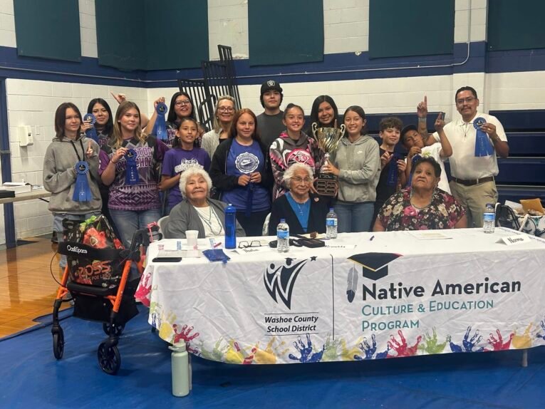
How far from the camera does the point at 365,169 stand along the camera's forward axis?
3.87 m

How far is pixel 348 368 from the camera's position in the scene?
3051 millimetres

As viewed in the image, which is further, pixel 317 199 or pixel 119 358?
pixel 317 199

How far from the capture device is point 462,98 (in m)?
4.06

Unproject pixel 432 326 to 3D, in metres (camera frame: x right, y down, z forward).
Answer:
(0.82, 0.63, 2.91)

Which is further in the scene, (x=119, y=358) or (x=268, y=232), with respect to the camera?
(x=268, y=232)

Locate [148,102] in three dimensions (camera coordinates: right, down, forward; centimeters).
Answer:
(-180, -147, 826)

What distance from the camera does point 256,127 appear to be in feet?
12.9

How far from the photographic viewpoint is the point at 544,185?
6.29 metres

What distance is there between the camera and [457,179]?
4202mm

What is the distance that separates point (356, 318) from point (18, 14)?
5.24 meters

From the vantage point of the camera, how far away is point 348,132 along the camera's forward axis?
405 cm

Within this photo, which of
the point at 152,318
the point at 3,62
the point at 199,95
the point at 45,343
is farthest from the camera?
the point at 199,95

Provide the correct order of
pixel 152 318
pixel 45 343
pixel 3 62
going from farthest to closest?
1. pixel 3 62
2. pixel 45 343
3. pixel 152 318

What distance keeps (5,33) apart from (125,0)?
6.84 ft

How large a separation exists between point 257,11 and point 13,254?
13.7 ft

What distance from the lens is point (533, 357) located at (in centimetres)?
316

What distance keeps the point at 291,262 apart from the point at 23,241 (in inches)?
186

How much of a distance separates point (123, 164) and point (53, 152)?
22.6 inches

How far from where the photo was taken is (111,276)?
308 centimetres

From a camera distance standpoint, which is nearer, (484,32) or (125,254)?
(125,254)

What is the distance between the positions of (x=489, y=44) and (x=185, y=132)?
4.16 metres

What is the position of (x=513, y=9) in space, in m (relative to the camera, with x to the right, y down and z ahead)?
(2.66, -2.15, 6.29)
